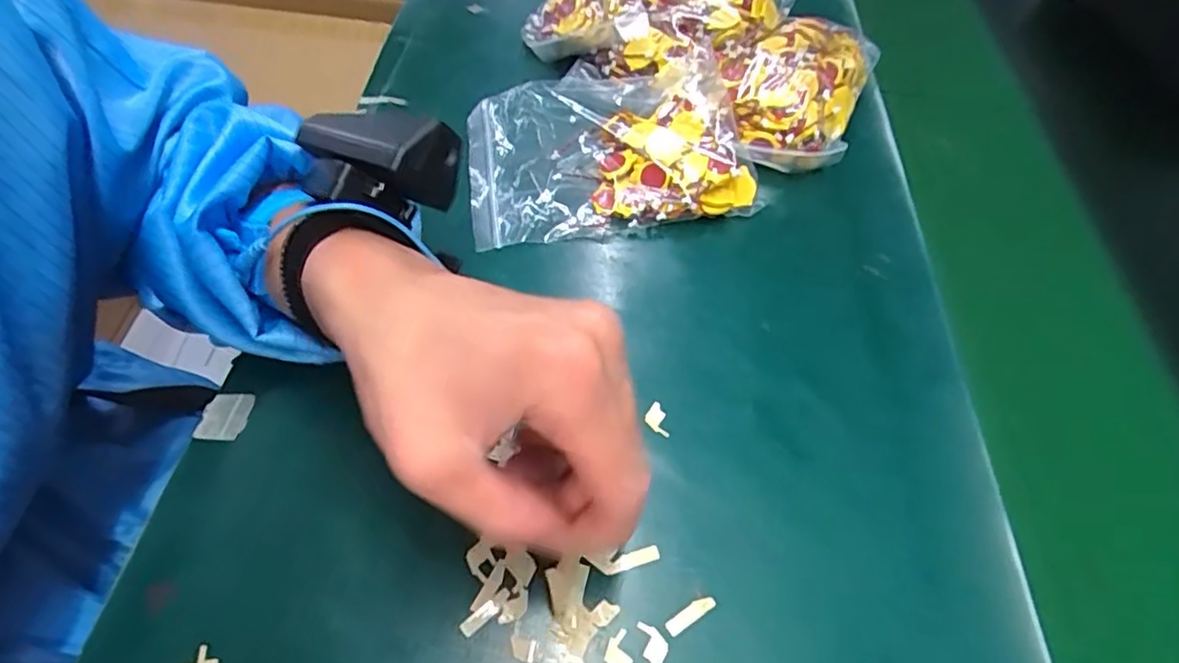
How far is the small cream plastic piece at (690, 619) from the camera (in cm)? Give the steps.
Endpoints: (668, 632), (712, 597)
True span ≈ 2.2 cm
Span in the image = √((712 − 668)² + (632 − 597)²) = 56 px
Focal length ≈ 640 px
Depth = focal length × true span / span in the image = 640 × 2.2 / 56 = 25.1 cm
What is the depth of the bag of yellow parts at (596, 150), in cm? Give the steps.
Endpoints: (470, 199), (753, 167)
True span ≈ 17.4 cm
Span in the image = √((753 − 470)² + (199 − 167)²) = 285 px
Depth = focal length × true span / span in the image = 640 × 17.4 / 285 = 39.1 cm
